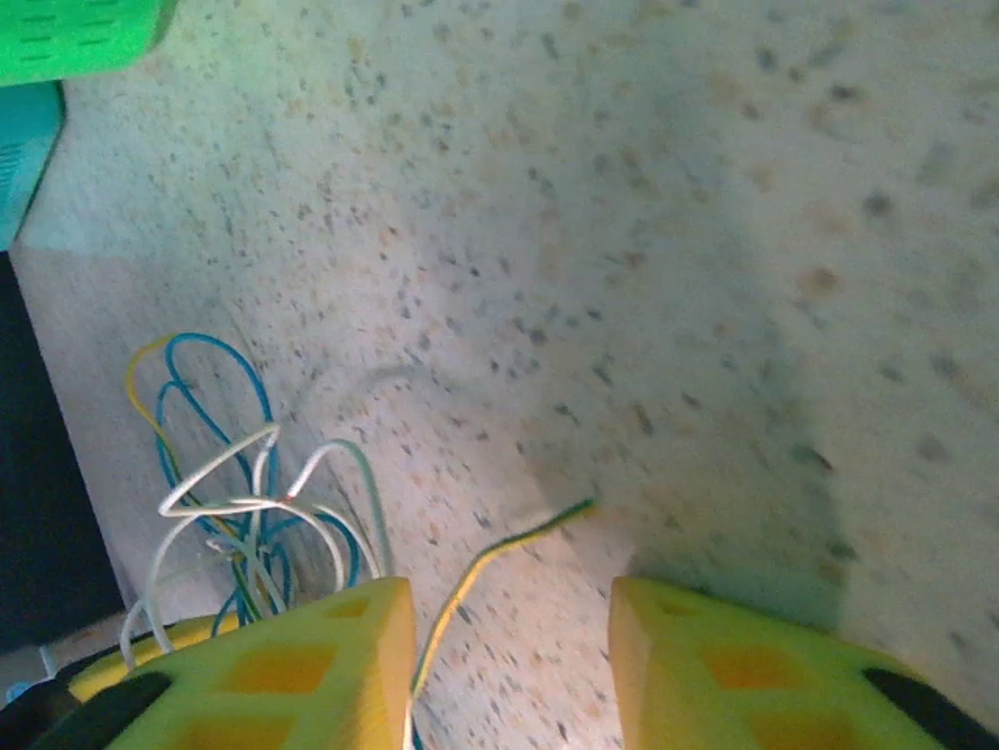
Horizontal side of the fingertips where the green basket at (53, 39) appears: left
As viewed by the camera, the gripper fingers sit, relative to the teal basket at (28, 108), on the right.
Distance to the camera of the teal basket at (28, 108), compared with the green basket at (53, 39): farther.
